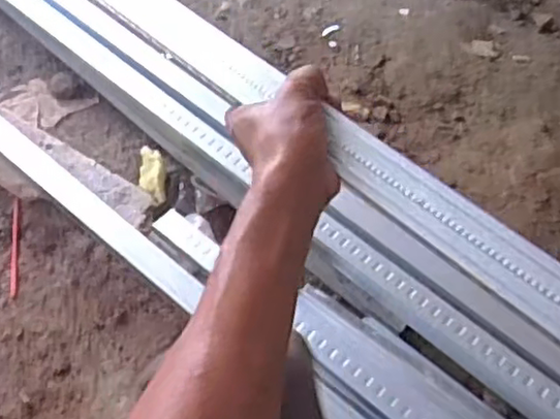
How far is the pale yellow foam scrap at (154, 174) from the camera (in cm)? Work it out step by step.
Edges: (157, 149), (155, 202)
Real span ≈ 7.6 cm
Apparent span = √((157 − 155)² + (202 − 149)²) = 53 px
Focal length ≈ 680 px
Distance = focal length × real span / apparent span = 680 × 7.6 / 53 = 97.5 cm
